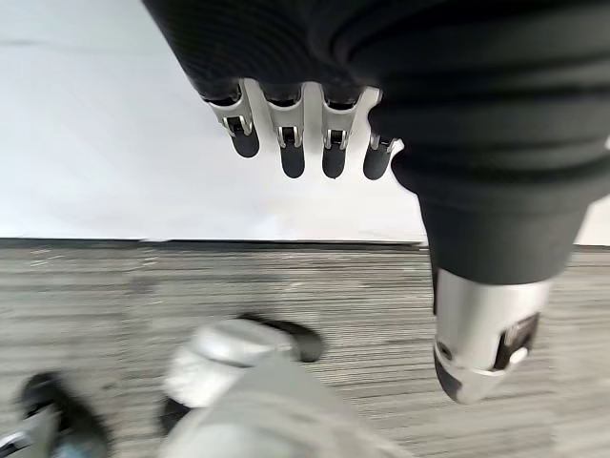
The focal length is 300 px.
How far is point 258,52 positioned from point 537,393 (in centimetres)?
86.1

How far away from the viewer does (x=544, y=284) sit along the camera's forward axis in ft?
0.21

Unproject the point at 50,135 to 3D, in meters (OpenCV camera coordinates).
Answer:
(-0.224, -0.094, 0.257)

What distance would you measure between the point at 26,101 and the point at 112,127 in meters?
0.06

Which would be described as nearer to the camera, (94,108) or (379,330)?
(94,108)

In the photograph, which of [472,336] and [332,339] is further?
[332,339]

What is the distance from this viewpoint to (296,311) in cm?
60.3

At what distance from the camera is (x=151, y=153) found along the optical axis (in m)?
0.28

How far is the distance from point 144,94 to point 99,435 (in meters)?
0.59

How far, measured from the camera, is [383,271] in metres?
0.64

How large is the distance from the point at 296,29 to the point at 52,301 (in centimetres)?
68.7

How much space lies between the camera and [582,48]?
0.04 metres

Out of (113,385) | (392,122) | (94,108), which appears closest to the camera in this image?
(392,122)

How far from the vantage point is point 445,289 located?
0.07m

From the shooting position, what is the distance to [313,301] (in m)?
0.61

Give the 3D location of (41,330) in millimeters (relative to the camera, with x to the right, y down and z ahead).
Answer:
(-484, 153, 536)

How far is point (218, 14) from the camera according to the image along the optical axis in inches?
2.46

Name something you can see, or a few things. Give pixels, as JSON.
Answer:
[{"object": "pale wall", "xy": [114, 123]}]
